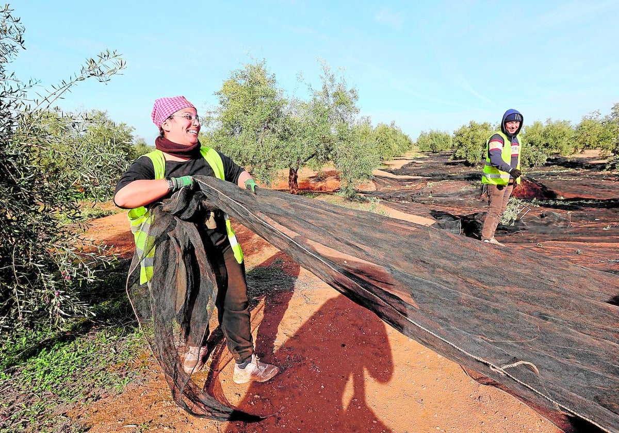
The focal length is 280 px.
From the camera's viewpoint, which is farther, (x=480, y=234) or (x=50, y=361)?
(x=480, y=234)

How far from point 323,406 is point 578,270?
2.27 metres

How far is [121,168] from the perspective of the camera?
3172 millimetres

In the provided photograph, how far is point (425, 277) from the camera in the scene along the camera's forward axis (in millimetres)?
1826

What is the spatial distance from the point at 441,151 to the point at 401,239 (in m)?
66.6

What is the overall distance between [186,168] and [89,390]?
2.13 metres

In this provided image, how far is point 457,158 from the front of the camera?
36.8m

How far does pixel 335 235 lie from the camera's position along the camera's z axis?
6.30 feet

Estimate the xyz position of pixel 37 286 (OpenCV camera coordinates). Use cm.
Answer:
(-260, 67, 269)

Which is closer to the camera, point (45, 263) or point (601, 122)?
point (45, 263)

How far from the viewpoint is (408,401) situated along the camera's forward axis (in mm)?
2396

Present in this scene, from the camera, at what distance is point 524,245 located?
5.87m

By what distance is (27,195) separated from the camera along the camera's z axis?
265 cm

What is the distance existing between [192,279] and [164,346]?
452 mm

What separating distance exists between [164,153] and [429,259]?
2.07 m

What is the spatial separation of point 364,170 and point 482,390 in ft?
33.8

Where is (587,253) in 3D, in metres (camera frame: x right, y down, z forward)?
(5.13, 0.69, 5.18)

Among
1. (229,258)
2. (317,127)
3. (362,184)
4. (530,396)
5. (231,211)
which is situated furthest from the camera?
(362,184)

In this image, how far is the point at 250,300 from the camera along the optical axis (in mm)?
4008

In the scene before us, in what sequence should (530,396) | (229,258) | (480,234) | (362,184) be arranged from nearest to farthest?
(530,396) → (229,258) → (480,234) → (362,184)

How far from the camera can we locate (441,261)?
1965mm

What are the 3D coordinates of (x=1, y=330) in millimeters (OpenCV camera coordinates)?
(-2951, 1091, 2699)

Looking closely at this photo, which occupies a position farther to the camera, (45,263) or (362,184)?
(362,184)
